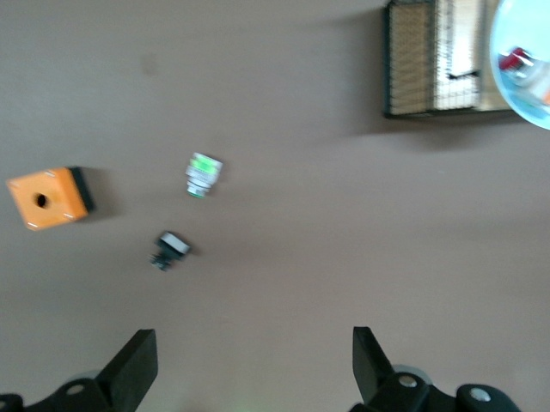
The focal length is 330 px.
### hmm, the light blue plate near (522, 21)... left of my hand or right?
Right!

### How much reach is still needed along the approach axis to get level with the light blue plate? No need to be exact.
Roughly 7 inches.

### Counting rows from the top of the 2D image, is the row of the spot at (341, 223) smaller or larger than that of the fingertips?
The row number is smaller for the spot at (341, 223).

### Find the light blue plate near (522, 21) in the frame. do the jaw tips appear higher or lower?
In the frame, the jaw tips appear lower than the light blue plate near (522, 21).

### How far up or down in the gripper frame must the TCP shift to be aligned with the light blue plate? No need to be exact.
A correction of 9 inches up.

